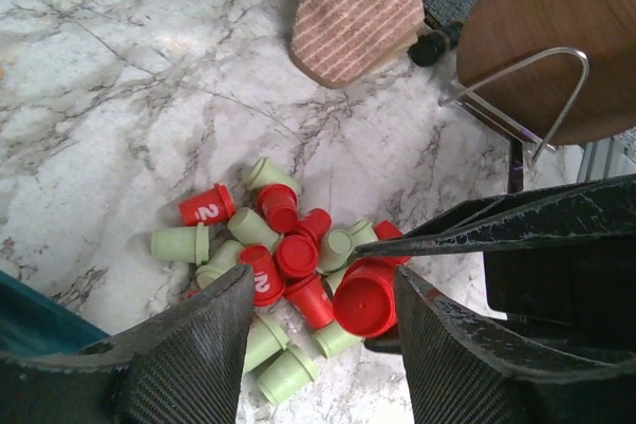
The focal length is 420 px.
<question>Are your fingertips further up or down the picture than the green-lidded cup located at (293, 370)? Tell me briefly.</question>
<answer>In the picture, the fingertips appear further up.</answer>
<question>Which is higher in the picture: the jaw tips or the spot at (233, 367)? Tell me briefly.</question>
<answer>The jaw tips are higher in the picture.</answer>
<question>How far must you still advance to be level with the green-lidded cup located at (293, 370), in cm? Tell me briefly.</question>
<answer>Approximately 3.3 centimetres.</answer>
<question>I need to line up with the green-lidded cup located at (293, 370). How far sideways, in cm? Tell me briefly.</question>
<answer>Should be 2.0 centimetres left.</answer>
